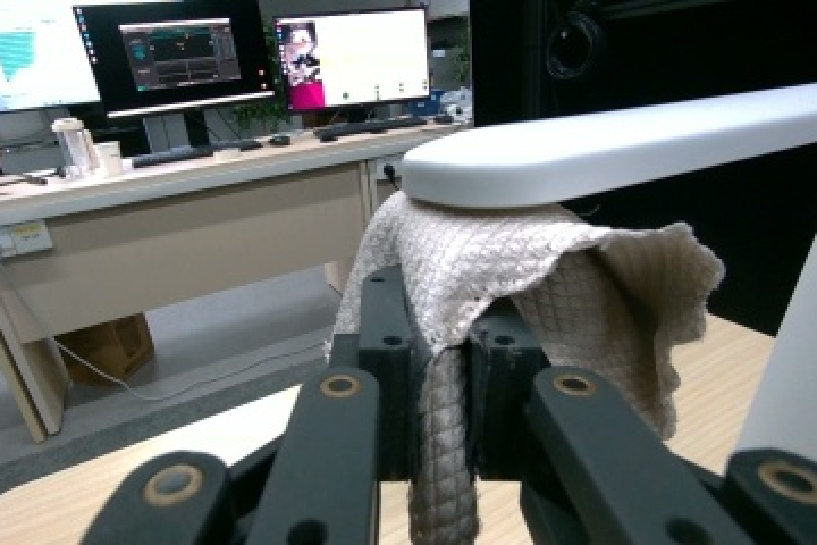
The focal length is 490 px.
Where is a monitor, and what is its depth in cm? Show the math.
Position in the image: (352, 55)
Endpoints: (282, 65), (427, 55)
Size in pixels = √((427 − 282)² + (65 − 55)²) = 145 px
Real size ≈ 59.1 cm
Distance = focal length × real size / size in pixels = 490 × 59.1 / 145 = 199.7 cm
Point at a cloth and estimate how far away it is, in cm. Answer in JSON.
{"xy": [607, 287], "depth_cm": 12.2}
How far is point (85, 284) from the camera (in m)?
1.465
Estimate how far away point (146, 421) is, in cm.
160.6
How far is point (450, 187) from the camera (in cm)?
9.7
